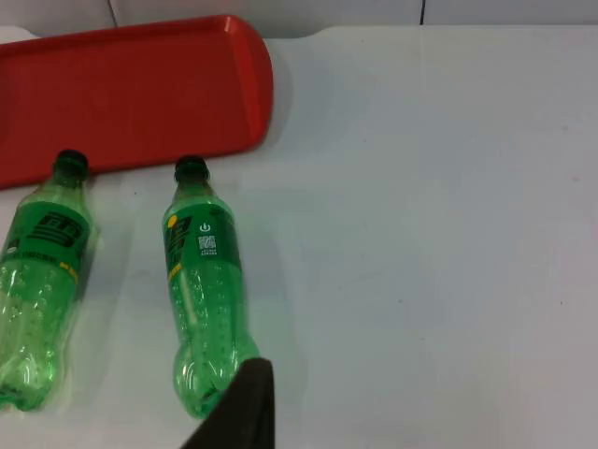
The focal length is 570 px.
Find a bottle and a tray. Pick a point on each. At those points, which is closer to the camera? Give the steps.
Bottle: at (198, 224), depth ≈ 44.3 cm
Tray: at (140, 95), depth ≈ 64.8 cm
Compare the depths: 44.3 < 64.8
Answer: bottle
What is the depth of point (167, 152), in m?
0.583
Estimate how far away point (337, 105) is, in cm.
62.8
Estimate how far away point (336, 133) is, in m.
0.598
